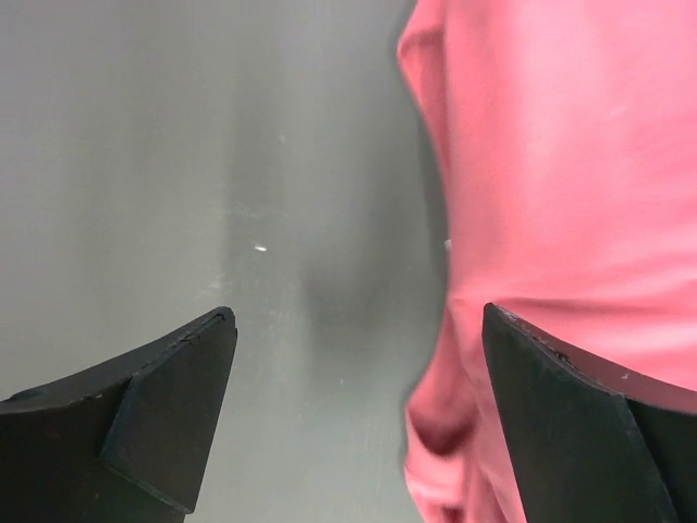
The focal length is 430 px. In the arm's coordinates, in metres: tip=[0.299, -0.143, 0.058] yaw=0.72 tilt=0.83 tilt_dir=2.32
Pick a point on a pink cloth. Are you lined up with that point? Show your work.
Pink cloth: pixel (558, 104)
Spot straight below the gripper: (361, 300)
Gap right in the picture ≈ 0.080 m
Gap up in the picture ≈ 0.081 m
Picture right, in the arm's axes = (cos(yaw), sin(yaw)) = (cos(0.72), sin(0.72)) = (0.752, 0.659)
Picture up, in the arm's axes = (-sin(yaw), cos(yaw)) = (-0.659, 0.752)
Move = gap right × picture right + gap up × picture up = 0.080 × (0.752, 0.659) + 0.081 × (-0.659, 0.752) = (0.007, 0.114) m
Goal = tip + move = (0.299, -0.143) + (0.007, 0.114) = (0.306, -0.029) m
Distance to move = √(0.007² + 0.114²) = 0.114 m
Lined up (within 0.02 m)? 0.114 ≥ 0.02, so no
